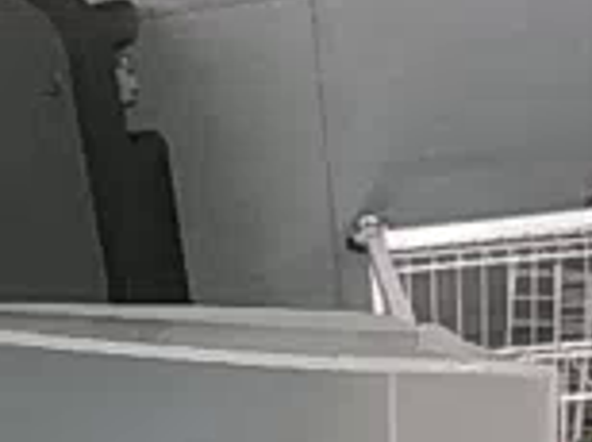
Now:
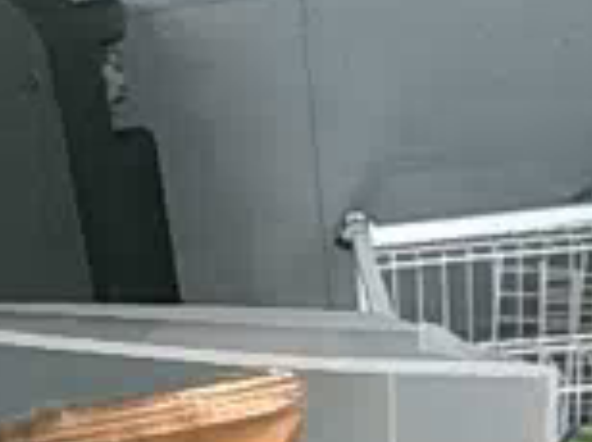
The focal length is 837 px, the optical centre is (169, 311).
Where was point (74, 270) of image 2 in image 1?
[91, 271]
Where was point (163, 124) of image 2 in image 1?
[175, 127]
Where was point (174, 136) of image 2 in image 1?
[187, 139]
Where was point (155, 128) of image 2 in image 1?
[167, 131]
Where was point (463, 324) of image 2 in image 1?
[476, 327]
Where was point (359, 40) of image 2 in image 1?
[372, 43]
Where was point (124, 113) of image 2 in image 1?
[137, 116]
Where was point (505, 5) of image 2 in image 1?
[518, 8]
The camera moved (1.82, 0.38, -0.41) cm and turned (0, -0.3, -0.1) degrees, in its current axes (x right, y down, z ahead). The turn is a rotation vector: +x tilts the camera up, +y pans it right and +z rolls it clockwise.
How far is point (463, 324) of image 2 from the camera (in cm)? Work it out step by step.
Match in image 1: (476, 327)
Lens distortion: small
With the camera's turn undone = (476, 327) rotated by (0, 0.3, 0.1) degrees = (481, 328)
Parallax in x = 481 - 463 = 18 px
Pixels from centre = 481 - 169 = 312 px
Depth = (focal length * move right - pixels from centre * move ahead) / parallax = (837 * 1.82 - 312 * (-0.41)) / 18 = (1523.34 - (-127.92)) / 18 = 1651.26 / 18 = 91.7 cm
